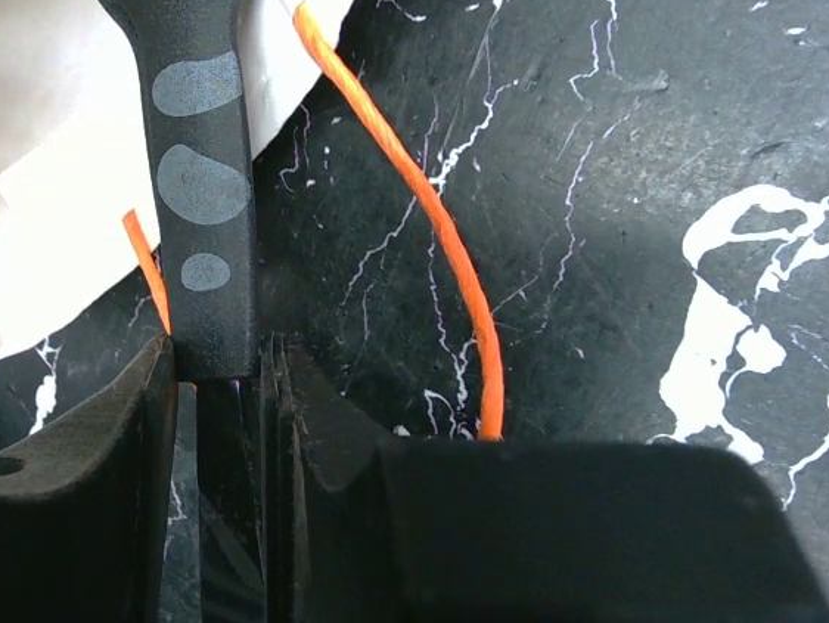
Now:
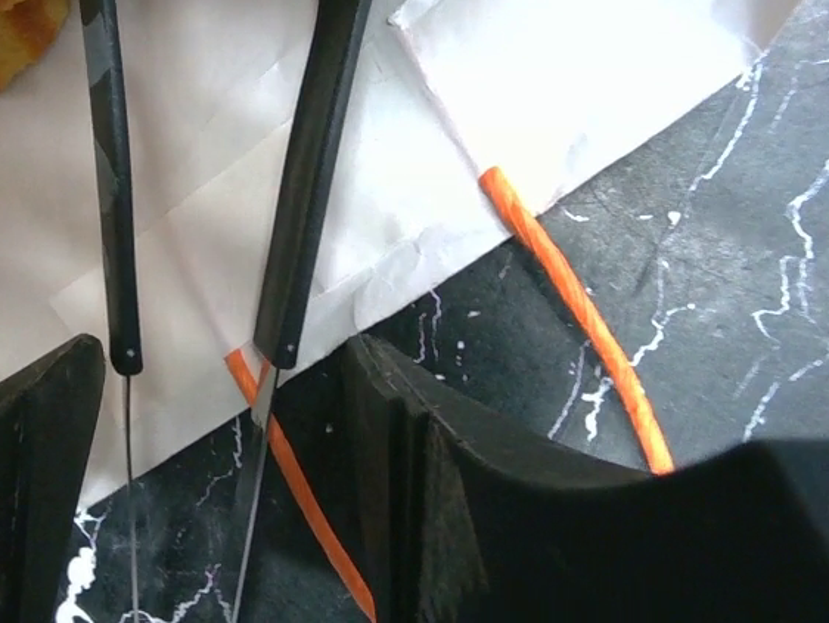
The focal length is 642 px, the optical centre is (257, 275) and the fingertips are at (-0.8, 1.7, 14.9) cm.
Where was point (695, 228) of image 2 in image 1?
[514, 7]
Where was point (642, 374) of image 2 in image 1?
[477, 152]
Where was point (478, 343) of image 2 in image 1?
[341, 145]
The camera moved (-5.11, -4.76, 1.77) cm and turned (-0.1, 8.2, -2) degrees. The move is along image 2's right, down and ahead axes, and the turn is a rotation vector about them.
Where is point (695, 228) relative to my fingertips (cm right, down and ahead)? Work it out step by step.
Match in image 1: (514, 7)
Lens distortion: small
With the camera's turn undone = (514, 7) rotated by (0.1, -8.2, 2) degrees = (421, 25)
Parallax in x = 421 - 695 = -274 px
Pixels from centre = 421 - 257 = 164 px
Depth = (focal length * move right - pixels from centre * move ahead) / parallax = (642 * (-5.11) - 164 * 1.77) / (-274) = (-3280.62 - 290.28) / (-274) = -3570.9 / (-274) = 13.0 cm
Right of the camera = (x - centre x) * depth / focal length = (695 - 257) * 13.0 / 642 = 8.9 cm
Down from the camera = (y - centre y) * depth / focal length = (228 - 275) * 13.0 / 642 = -1.0 cm
From the fingertips = (right, down, depth) - fingertips = (8.9, -1.0, 13.0) - (-0.8, 1.7, 14.9) = (9.7, -2.7, -1.9) cm
Is that point where the fingertips would close? no
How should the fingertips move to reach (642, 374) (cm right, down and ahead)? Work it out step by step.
Match in image 1: (477, 152)
Lens distortion: small
With the camera's turn undone = (477, 152) rotated by (0.1, -8.2, 2) degrees = (383, 161)
Parallax in x = 383 - 642 = -259 px
Pixels from centre = 383 - 257 = 126 px
Depth = (focal length * move right - pixels from centre * move ahead) / parallax = (642 * (-5.11) - 126 * 1.77) / (-259) = (-3280.62 - 223.02) / (-259) = -3503.64 / (-259) = 13.5 cm
Right of the camera = (x - centre x) * depth / focal length = (642 - 257) * 13.5 / 642 = 8.1 cm
Down from the camera = (y - centre y) * depth / focal length = (374 - 275) * 13.5 / 642 = 2.1 cm
From the fingertips = (right, down, depth) - fingertips = (8.1, 2.1, 13.5) - (-0.8, 1.7, 14.9) = (8.9, 0.4, -1.4) cm
Is that point where the fingertips would close? no
